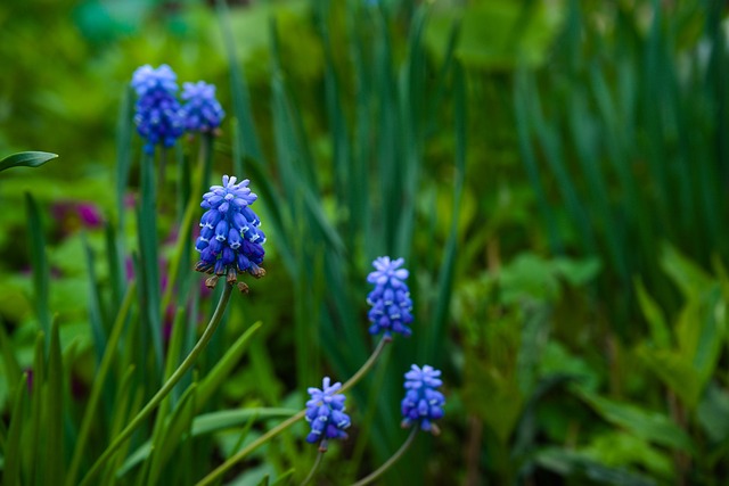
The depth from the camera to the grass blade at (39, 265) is 59.0 cm.
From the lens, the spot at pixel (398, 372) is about 66.4 cm away.
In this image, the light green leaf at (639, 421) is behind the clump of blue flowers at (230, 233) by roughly 20.6 cm.
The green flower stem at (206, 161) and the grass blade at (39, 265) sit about 9.6 cm from each other.
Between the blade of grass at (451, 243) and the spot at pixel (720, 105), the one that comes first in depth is the blade of grass at (451, 243).
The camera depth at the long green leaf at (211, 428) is 57.1 cm.
